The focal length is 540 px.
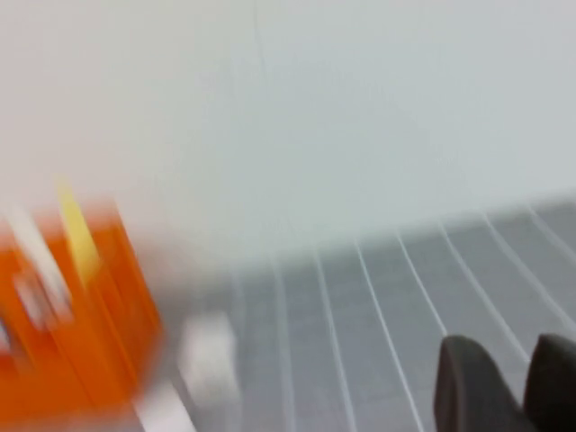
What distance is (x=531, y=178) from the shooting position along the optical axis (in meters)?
0.641

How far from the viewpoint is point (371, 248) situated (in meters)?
0.637

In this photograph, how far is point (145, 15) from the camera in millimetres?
533

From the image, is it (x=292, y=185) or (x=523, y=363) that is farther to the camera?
(x=292, y=185)

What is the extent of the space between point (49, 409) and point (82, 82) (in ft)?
1.043

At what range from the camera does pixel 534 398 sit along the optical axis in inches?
4.41

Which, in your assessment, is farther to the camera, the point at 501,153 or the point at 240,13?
the point at 501,153

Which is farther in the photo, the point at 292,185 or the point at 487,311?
the point at 292,185

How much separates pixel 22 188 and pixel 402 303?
1.405ft

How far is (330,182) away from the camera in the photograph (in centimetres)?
62.7

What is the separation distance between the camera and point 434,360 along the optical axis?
0.468 m

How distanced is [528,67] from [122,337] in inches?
19.49

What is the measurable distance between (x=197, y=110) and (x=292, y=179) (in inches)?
5.13

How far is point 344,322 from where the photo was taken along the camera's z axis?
0.536m

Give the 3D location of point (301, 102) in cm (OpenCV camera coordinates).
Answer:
(1.6, -13.4, 58.1)

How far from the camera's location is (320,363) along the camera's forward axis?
0.495 metres

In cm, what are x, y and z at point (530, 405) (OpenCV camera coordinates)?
(5.0, 3.6, 11.3)
